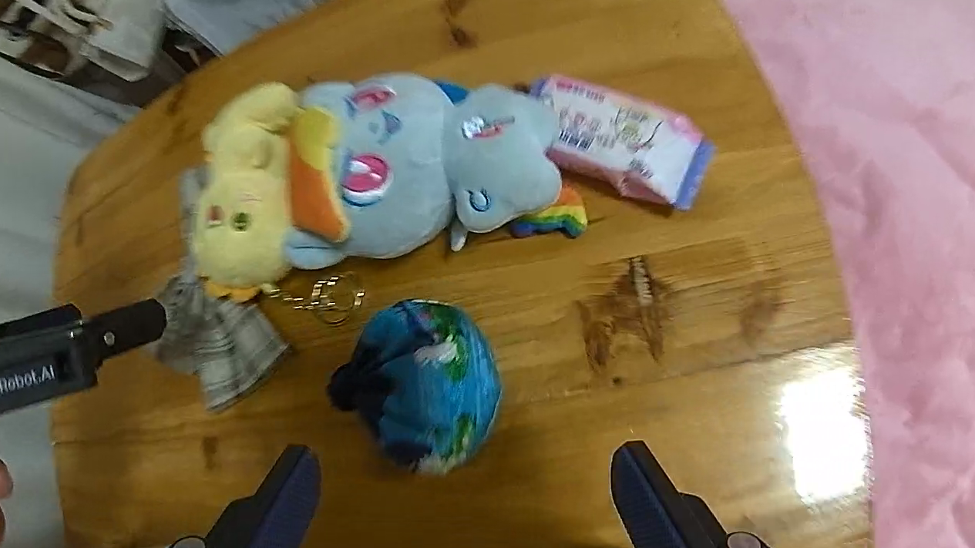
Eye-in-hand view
If the pink packet at column 642, row 146 and the blue plush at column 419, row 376 are sorted by x with reverse=True, which ends up last, the blue plush or the pink packet at column 642, row 146?
=> the blue plush
If a finger tracing straight across the picture must touch the pink packet at column 642, row 146 before the blue plush, does it start from the right or left?
=> right
Which of the blue plush or the pink packet at column 642, row 146 would a wiper moving upward from the image's bottom border reach sooner?
=> the blue plush
Tearing strips off a print of this image starting at its top, which of the blue plush or the pink packet at column 642, row 146 is torn away first?
=> the pink packet
